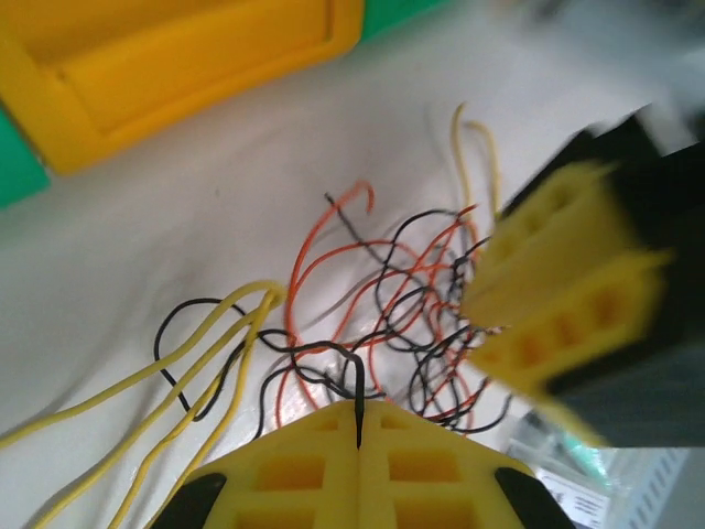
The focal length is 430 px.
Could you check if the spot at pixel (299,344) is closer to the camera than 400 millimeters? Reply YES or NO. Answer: YES
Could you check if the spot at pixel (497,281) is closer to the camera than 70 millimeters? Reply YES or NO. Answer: NO
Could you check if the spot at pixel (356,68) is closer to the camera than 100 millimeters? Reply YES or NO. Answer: NO
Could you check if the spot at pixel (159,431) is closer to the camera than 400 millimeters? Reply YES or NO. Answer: YES
